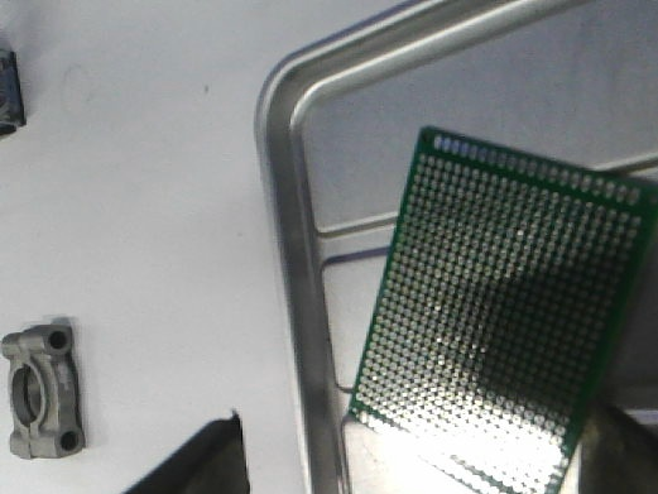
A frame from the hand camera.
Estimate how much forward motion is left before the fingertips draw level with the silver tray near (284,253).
about 69 mm
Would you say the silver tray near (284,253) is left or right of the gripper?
left
